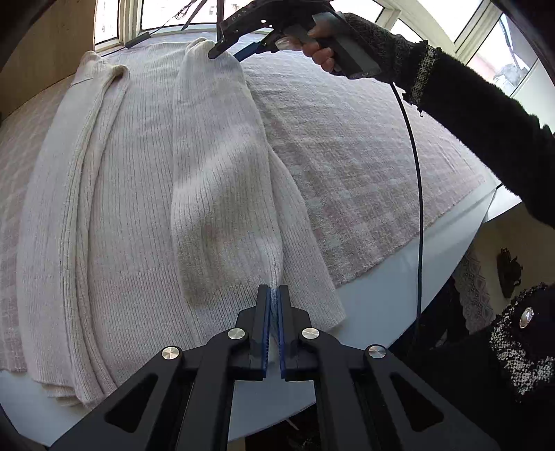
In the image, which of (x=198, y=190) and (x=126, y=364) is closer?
(x=126, y=364)

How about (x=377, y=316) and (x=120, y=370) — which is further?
(x=377, y=316)

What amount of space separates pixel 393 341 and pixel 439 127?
2.459ft

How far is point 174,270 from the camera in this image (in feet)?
0.408

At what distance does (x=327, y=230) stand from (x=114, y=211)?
16.8 centimetres

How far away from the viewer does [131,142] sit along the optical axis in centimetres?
15.1

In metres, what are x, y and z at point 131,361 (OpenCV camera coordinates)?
(-0.090, 0.080, 0.092)

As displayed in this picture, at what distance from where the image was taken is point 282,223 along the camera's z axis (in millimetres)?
156

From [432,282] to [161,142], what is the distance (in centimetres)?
31.0

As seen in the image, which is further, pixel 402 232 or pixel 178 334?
pixel 402 232

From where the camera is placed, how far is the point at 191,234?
13.1 centimetres

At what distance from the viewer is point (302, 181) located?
18.3 cm

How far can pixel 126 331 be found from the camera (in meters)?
0.099

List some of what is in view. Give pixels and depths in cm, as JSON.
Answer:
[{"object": "cream ribbed sweater", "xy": [135, 208], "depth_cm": 13.1}, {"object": "pink plaid cloth", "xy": [364, 167], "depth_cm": 22.4}]

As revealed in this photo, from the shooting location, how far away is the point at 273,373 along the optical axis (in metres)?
0.115

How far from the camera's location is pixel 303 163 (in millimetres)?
194

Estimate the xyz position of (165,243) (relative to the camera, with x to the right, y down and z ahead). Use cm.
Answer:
(-7.3, 0.7, 12.9)

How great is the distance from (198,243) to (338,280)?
0.104 meters
